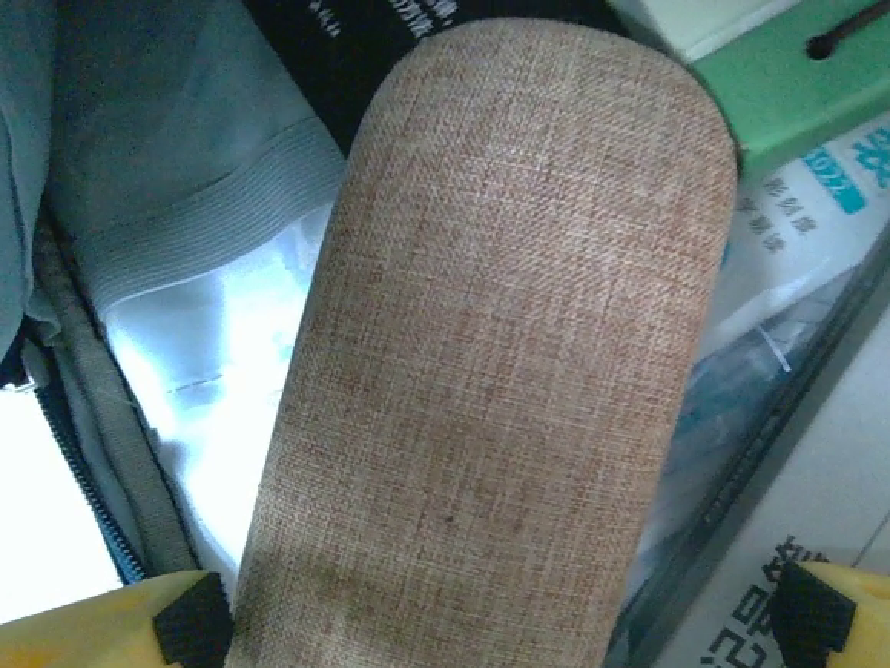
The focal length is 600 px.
Would a small pan to the right move the pale green rectangular box at (x=829, y=92) closer to the edge of the picture? Answer: No.
Does dragging the pale green rectangular box at (x=829, y=92) leftward take it away from the middle of the image? Answer: No.
